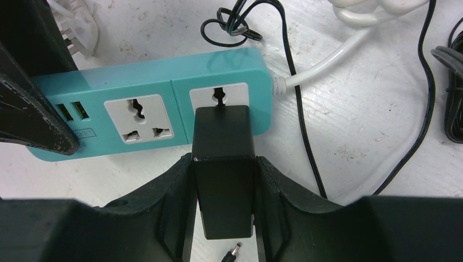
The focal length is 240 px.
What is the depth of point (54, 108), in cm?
13.3
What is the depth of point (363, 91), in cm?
16.0
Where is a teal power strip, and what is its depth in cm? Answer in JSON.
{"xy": [81, 91], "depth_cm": 13.0}
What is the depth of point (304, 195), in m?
0.083
